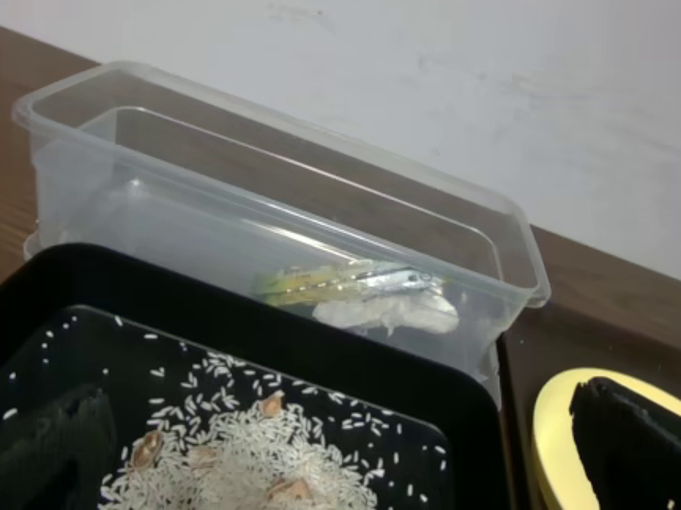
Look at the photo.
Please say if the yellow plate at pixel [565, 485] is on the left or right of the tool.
Right!

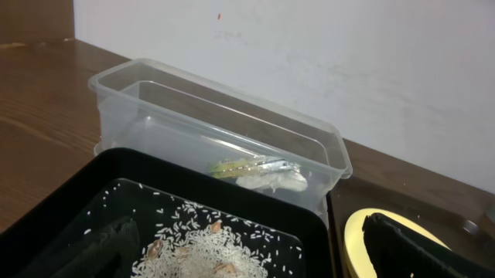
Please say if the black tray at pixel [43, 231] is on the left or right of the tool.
Left!

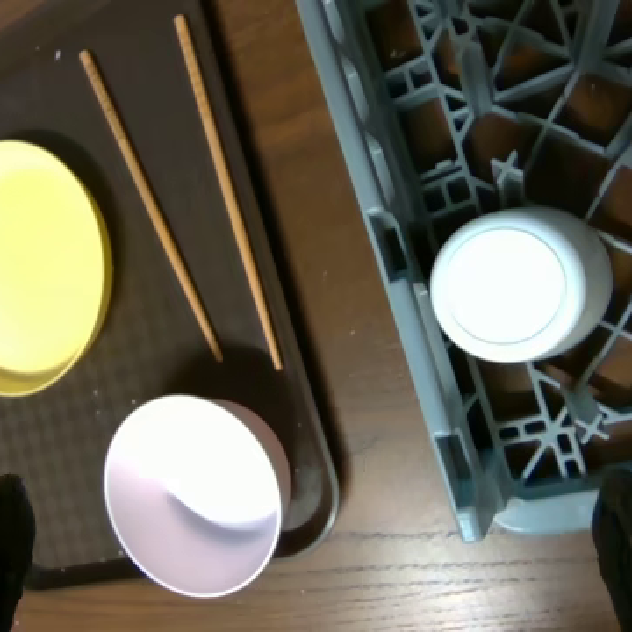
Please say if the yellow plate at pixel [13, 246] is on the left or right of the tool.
Left!

